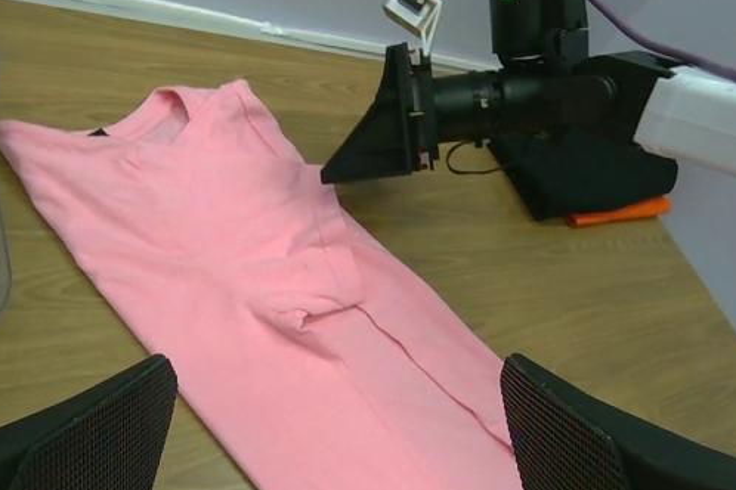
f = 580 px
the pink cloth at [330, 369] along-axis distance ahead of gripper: 16cm
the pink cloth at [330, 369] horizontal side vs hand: Left
